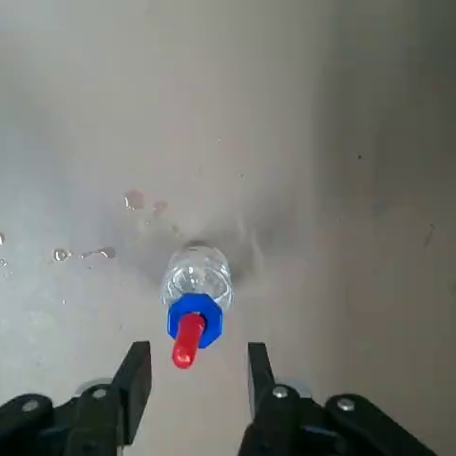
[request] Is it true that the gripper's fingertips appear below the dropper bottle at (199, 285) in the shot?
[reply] yes
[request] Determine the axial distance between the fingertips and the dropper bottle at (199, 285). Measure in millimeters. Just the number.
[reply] 100
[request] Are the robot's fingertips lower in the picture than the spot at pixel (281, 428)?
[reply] no
